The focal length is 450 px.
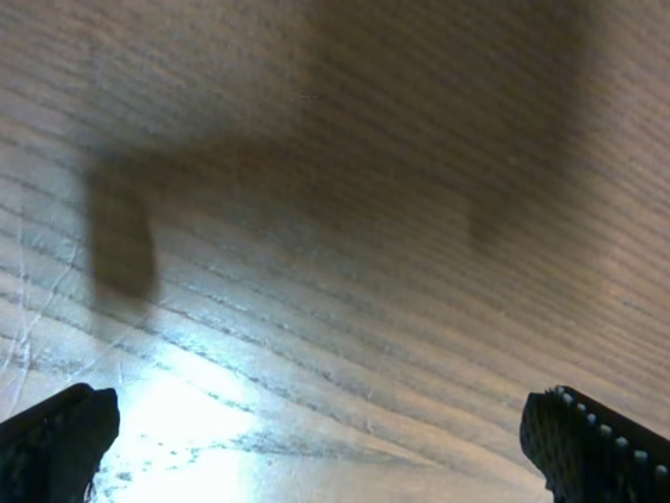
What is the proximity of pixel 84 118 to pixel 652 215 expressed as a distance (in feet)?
0.549

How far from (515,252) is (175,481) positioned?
0.403ft

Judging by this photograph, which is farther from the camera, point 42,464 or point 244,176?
point 244,176

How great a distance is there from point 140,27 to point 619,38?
0.423ft

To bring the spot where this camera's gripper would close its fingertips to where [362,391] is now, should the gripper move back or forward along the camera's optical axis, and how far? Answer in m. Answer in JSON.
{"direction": "forward", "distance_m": 0.044}

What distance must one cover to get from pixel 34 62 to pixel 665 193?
0.593ft

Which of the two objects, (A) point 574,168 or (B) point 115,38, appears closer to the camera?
(B) point 115,38

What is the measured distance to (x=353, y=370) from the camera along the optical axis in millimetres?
136

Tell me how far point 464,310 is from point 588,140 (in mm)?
62

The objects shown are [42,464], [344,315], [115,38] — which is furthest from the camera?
[344,315]

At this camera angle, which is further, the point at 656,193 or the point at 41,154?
the point at 656,193

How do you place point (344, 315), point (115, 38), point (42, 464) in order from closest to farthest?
point (42, 464), point (115, 38), point (344, 315)

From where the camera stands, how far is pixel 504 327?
0.144 metres

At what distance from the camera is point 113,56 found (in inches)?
4.09

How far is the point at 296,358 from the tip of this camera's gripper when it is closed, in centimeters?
3.7

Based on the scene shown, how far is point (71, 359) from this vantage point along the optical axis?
11.8 centimetres

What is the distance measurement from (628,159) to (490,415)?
0.092 metres

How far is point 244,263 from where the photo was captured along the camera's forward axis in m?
0.122

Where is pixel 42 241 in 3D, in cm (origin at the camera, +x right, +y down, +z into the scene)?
(-7.2, -0.3, 11.0)

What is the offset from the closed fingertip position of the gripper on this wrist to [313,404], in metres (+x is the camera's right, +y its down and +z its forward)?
(-0.003, 0.012, 0.041)

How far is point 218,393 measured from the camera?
129 mm

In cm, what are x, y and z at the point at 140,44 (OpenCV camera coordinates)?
(-4.6, -4.9, 10.4)

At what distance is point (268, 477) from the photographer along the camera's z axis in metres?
0.139

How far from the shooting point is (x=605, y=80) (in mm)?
132

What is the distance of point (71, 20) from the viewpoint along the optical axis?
0.329 feet

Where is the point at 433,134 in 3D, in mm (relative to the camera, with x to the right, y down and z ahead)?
(27, -32, 125)

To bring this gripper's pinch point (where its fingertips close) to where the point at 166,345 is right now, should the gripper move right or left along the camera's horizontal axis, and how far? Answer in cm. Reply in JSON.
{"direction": "left", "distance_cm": 4.3}
